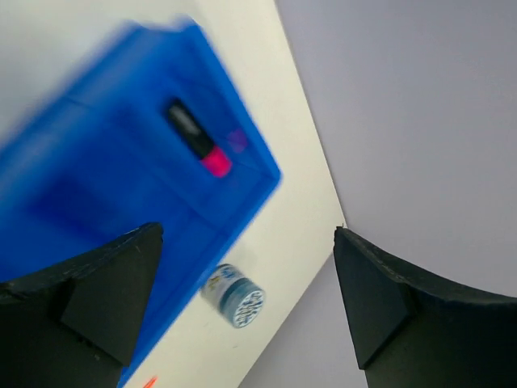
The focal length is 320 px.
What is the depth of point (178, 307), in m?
0.313
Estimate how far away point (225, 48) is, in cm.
34.0
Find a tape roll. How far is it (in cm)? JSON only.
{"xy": [234, 295], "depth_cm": 42.9}
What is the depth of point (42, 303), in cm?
6.9
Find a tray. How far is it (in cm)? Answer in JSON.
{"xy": [81, 187], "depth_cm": 28.2}
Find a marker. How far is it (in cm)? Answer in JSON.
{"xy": [198, 141], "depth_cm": 33.5}
